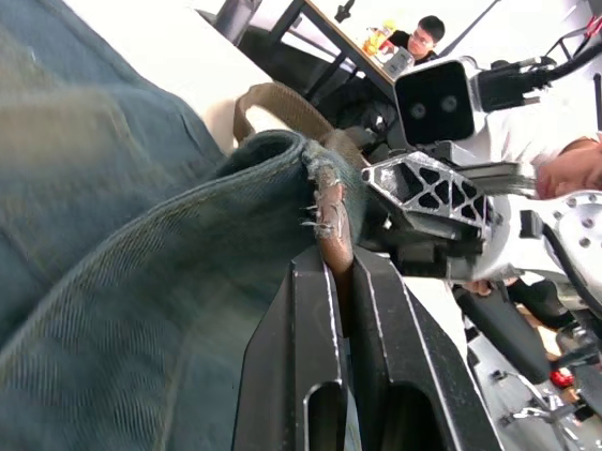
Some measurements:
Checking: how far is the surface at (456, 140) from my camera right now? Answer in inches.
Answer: 8.8
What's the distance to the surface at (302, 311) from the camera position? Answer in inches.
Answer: 2.7
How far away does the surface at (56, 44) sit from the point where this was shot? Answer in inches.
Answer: 10.6
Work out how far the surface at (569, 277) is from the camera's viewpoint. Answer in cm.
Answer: 22.4
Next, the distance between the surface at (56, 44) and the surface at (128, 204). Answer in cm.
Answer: 14.5
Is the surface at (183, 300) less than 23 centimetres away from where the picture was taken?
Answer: Yes
